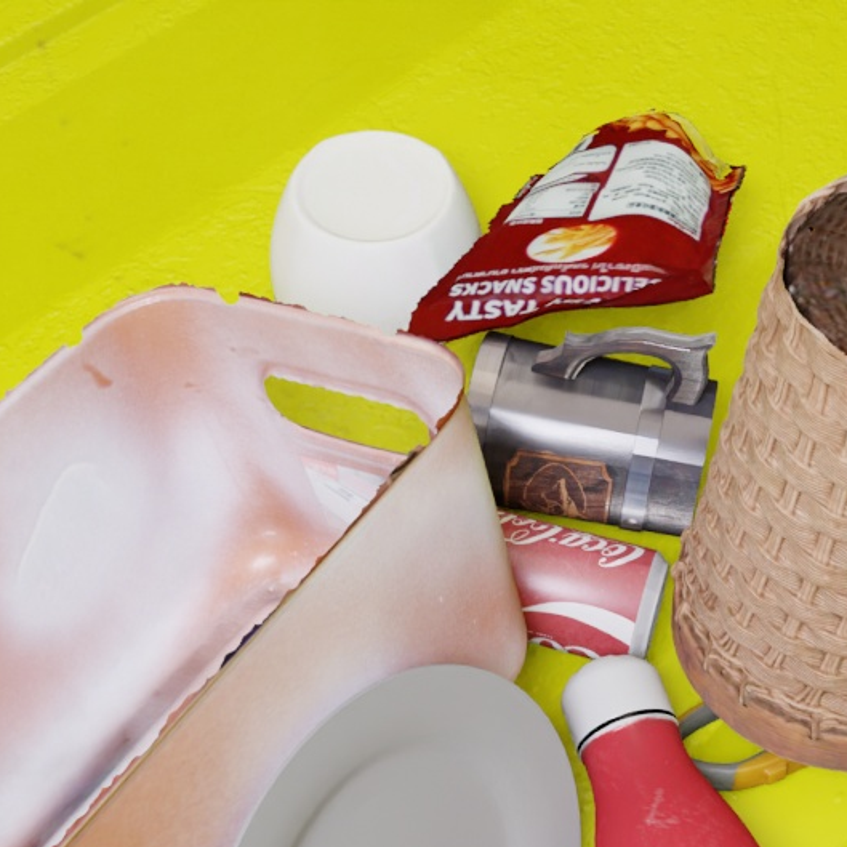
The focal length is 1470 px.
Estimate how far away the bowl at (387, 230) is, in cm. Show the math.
Edge pixels: (271, 230), (480, 232)
Real size ≈ 10.7 cm
Apparent size = √((480 - 271)² + (232 - 230)²) = 209 px
Distance from the camera = focal length · real size / apparent size = 1470 · 10.7 / 209 = 75.3 cm
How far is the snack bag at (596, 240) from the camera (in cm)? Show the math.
Edge pixels: (407, 330), (744, 170)
Real size ≈ 17.9 cm
Apparent size = √((744 - 407)² + (330 - 170)²) = 373 px
Distance from the camera = focal length · real size / apparent size = 1470 · 17.9 / 373 = 70.5 cm
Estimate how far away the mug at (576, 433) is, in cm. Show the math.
Edge pixels: (467, 396), (710, 432)
Real size ≈ 11.1 cm
Apparent size = √((710 - 467)² + (432 - 396)²) = 246 px
Distance from the camera = focal length · real size / apparent size = 1470 · 11.1 / 246 = 66.3 cm
